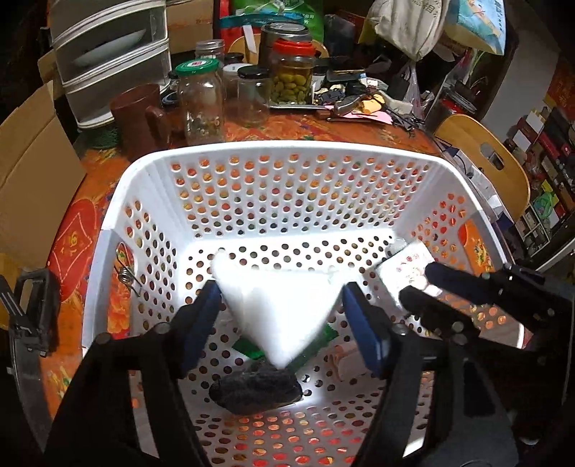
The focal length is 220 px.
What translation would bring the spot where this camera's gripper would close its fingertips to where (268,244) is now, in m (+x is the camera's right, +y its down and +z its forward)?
(-0.013, -0.015, 0.107)

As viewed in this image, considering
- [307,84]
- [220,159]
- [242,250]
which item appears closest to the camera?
[220,159]

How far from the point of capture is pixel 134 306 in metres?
0.119

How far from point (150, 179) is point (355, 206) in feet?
0.649

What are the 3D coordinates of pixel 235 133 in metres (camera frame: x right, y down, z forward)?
(-0.082, -0.166, 0.365)

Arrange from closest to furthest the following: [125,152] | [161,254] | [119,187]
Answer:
1. [119,187]
2. [161,254]
3. [125,152]

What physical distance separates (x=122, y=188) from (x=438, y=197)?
0.291m

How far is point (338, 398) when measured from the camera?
0.498ft

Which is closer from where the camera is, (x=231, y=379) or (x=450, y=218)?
(x=231, y=379)

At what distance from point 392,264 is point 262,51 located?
493 millimetres

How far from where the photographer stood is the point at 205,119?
0.283 m

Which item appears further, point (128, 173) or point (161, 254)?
point (161, 254)

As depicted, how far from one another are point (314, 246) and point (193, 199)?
0.136 m

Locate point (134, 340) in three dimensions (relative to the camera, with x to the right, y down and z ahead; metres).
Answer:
(-0.058, 0.045, 0.064)

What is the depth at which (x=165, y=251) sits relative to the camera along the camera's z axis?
0.184m

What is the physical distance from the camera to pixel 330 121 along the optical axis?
416mm

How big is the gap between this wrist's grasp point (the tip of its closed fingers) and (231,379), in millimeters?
89

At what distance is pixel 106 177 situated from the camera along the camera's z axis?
0.924 feet

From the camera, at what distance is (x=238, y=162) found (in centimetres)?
16.4

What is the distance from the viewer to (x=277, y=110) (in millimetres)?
417

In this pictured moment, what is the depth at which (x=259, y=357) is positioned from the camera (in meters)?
0.157

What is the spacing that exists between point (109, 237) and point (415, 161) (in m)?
0.253

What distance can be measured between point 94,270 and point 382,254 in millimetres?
273

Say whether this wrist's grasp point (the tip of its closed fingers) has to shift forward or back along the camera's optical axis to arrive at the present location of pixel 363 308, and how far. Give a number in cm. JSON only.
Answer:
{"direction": "back", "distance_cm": 3.9}

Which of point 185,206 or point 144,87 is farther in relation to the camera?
point 144,87

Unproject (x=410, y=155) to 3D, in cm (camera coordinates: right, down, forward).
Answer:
(12.1, -6.7, 17.4)

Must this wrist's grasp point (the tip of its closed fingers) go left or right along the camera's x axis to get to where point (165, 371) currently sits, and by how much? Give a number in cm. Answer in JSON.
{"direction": "left", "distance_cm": 3.6}
